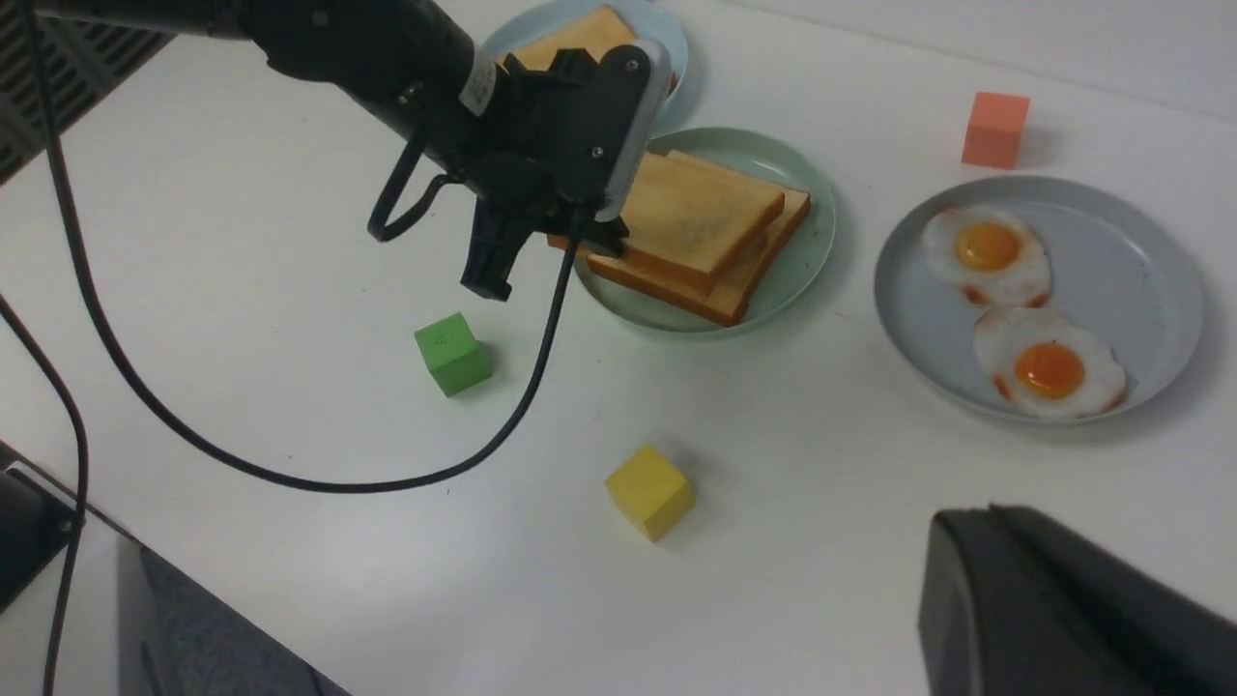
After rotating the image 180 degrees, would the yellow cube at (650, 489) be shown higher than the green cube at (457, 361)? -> Yes.
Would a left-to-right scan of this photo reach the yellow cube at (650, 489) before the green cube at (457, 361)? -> No.
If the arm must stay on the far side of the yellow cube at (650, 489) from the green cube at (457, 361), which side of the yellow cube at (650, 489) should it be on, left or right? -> Right.
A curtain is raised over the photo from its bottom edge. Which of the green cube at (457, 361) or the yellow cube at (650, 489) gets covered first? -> The yellow cube.
